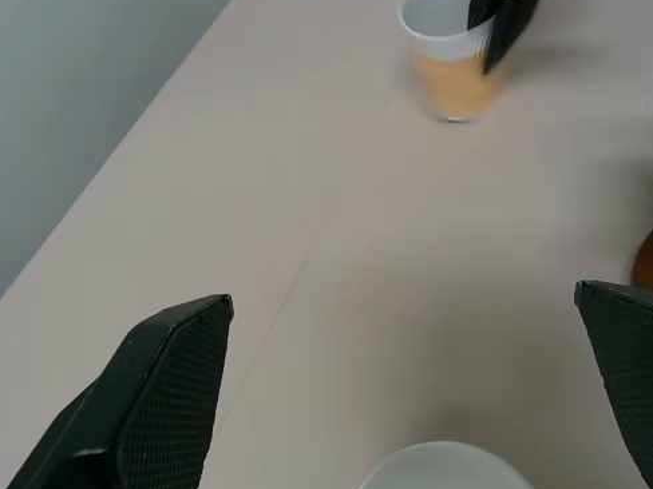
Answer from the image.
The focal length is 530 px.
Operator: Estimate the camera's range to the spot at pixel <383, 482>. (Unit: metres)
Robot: 0.204
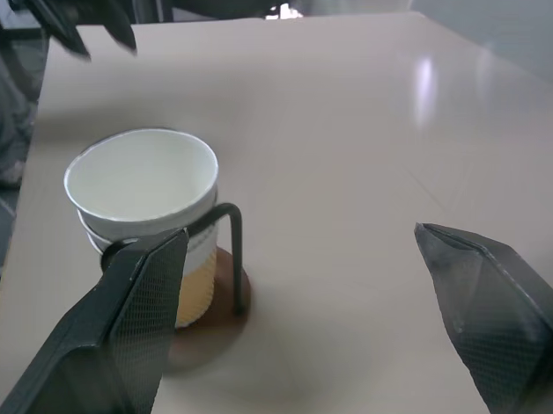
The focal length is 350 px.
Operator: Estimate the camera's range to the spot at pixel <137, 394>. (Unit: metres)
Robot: 0.067
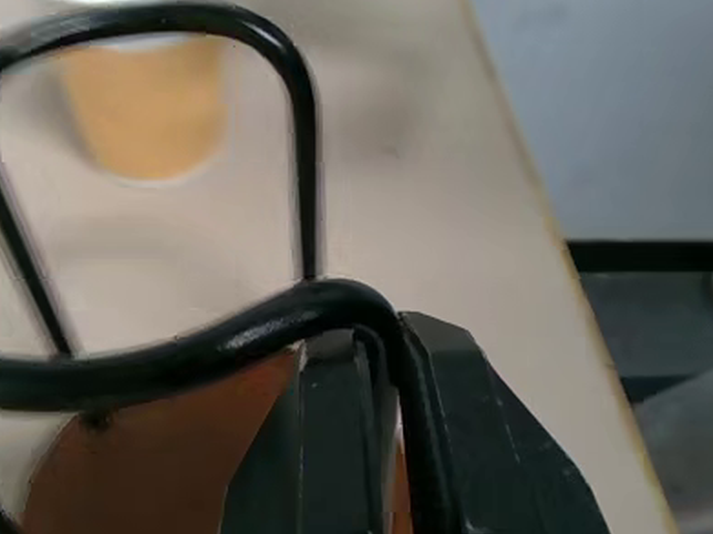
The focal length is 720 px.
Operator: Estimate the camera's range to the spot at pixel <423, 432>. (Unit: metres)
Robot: 0.072
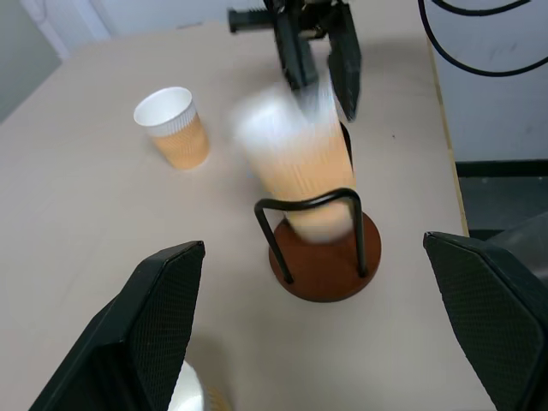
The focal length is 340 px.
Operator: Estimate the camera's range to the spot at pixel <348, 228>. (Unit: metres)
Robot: 0.265
